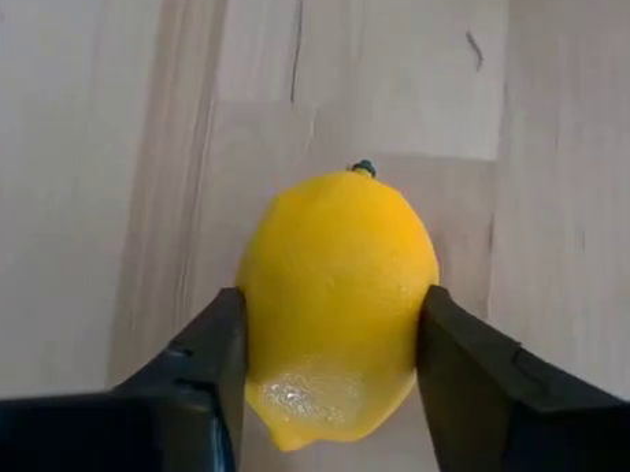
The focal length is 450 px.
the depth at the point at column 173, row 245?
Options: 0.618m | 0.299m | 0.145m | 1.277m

0.145m

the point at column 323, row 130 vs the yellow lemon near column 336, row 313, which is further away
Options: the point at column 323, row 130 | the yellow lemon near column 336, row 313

the point at column 323, row 130

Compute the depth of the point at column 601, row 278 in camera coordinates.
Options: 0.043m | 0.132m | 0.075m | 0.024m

0.132m

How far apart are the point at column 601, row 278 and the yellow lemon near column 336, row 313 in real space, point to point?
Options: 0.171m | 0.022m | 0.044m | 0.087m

0.087m

